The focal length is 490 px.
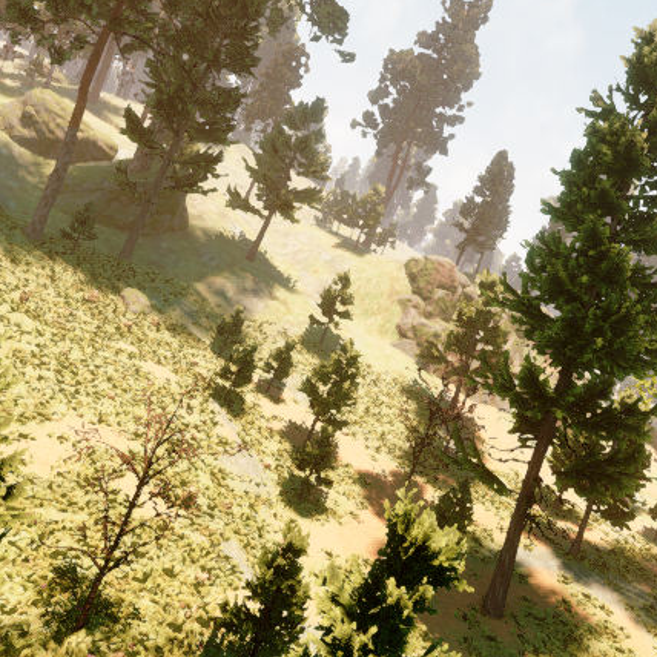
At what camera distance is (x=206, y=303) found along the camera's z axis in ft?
126

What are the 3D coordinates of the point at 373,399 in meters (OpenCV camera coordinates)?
(3.41, 4.91, 35.63)

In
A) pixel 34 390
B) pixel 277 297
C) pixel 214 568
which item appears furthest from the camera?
pixel 277 297

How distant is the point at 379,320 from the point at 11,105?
124 feet

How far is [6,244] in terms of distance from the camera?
95.1ft

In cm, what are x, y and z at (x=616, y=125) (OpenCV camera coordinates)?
(1102, -778, 1699)

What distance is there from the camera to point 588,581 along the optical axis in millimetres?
23074

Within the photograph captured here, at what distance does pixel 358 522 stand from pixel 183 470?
27.1ft

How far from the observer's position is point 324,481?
22754 millimetres

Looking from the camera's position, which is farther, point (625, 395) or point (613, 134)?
point (625, 395)

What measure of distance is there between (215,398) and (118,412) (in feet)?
20.9

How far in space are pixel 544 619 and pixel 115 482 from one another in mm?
16992

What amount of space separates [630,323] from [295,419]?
19651 millimetres

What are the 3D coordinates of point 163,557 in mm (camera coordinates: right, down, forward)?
(-4540, 6370, 15306)

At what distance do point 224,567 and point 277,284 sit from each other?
106 feet

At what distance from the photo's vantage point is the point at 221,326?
33720 millimetres

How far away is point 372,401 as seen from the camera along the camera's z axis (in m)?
35.5

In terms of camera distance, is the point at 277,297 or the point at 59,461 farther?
the point at 277,297

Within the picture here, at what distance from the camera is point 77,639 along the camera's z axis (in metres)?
11.3

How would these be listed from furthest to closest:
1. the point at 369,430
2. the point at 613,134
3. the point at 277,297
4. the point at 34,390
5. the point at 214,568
the point at 277,297 → the point at 369,430 → the point at 34,390 → the point at 613,134 → the point at 214,568

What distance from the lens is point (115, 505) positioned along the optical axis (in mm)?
16519

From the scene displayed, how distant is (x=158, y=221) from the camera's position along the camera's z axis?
142ft
